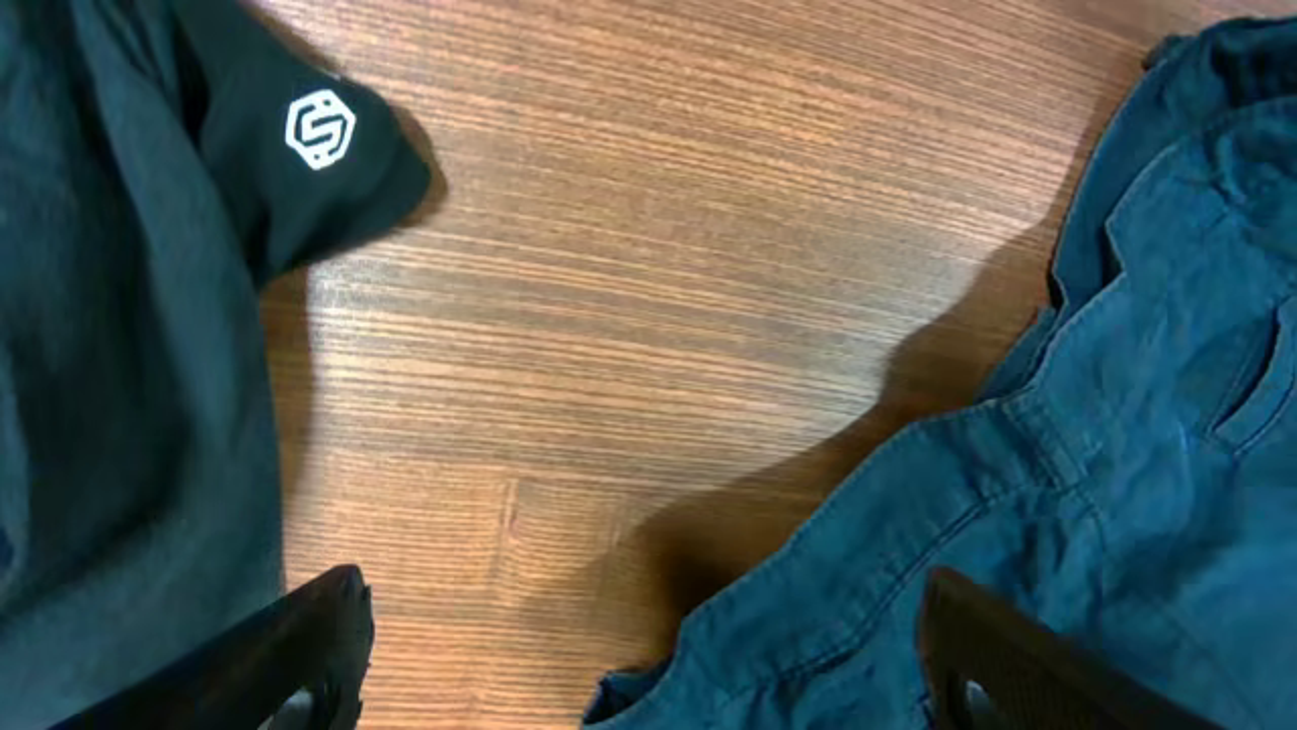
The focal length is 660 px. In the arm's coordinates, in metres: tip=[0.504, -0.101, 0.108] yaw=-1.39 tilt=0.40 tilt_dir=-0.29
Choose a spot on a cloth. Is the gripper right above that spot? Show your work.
Cloth: at (1097, 489)
Going straight down, the gripper lands at: (577, 435)
Offset right in the image ≈ 0.193 m
Offset up in the image ≈ -0.026 m
Image right, in the arm's axes = (cos(yaw), sin(yaw)) = (cos(-1.39), sin(-1.39)) = (0.180, -0.984)
Image up, in the arm's axes = (-sin(yaw), cos(yaw)) = (0.984, 0.180)
Move = offset right * image right + offset up * image up = 0.193 * (0.180, -0.984) + (-0.026) * (0.984, 0.180) = (0.009, -0.195) m
Target = tip + move = (0.504, -0.101) + (0.009, -0.195) = (0.513, -0.296) m
Distance to move = sqrt(0.009^2 + (-0.195)^2) = 0.195 m
Lined up (within 0.02 m)? 0.195 >= 0.02, so no
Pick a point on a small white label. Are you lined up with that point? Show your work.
Small white label: at (321, 120)
Going straight down, the gripper lands at: (577, 435)
Offset right in the image ≈ -0.066 m
Offset up in the image ≈ 0.087 m
Image right, in the arm's axes = (cos(yaw), sin(yaw)) = (cos(-1.39), sin(-1.39)) = (0.180, -0.984)
Image up, in the arm's axes = (-sin(yaw), cos(yaw)) = (0.984, 0.180)
Move = offset right * image right + offset up * image up = -0.066 * (0.180, -0.984) + 0.087 * (0.984, 0.180) = (0.074, 0.081) m
Target = tip + move = (0.504, -0.101) + (0.074, 0.081) = (0.578, -0.020) m
Distance to move = sqrt(0.074^2 + 0.081^2) = 0.110 m
Lined up (within 0.02 m)? 0.110 >= 0.02, so no
